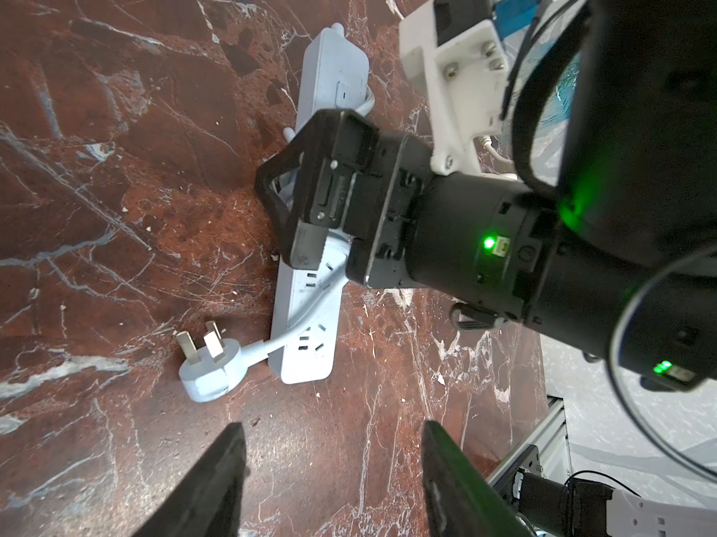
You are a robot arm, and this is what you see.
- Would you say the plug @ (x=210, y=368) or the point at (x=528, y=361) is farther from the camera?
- The point at (x=528, y=361)
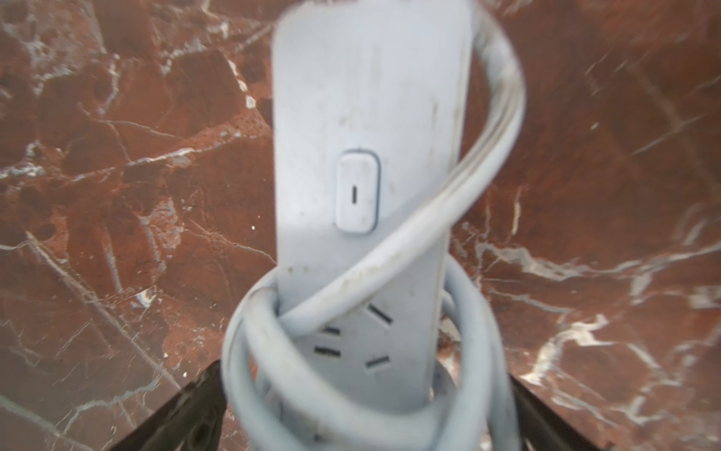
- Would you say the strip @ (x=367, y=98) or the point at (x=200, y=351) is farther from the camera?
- The point at (x=200, y=351)
